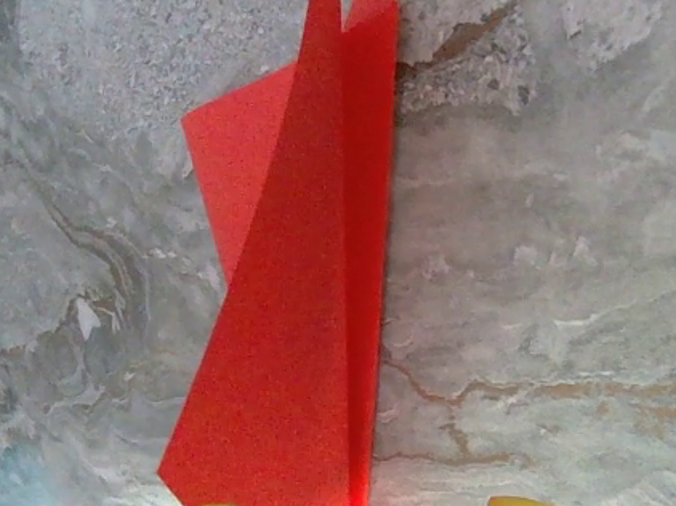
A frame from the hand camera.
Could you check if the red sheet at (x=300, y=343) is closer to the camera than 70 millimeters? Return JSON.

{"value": false}

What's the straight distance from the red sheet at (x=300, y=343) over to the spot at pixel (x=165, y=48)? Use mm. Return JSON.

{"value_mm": 108}

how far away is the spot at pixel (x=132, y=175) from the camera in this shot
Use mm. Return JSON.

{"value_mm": 225}

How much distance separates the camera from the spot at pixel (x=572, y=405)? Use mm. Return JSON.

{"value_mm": 121}

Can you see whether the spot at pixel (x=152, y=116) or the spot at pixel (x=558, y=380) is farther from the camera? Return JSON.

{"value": "spot at pixel (x=152, y=116)"}

